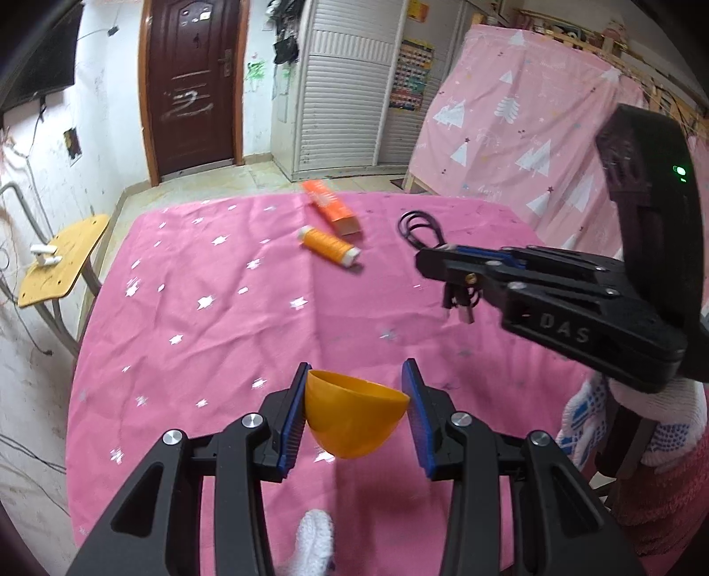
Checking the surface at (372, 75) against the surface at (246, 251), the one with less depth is the surface at (246, 251).
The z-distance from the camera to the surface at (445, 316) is 21.8 centimetres.
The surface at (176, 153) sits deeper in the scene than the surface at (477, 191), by 36.9 centimetres.
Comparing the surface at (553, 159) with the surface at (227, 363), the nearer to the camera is the surface at (227, 363).
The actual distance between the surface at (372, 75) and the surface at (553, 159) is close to 142.4 centimetres.
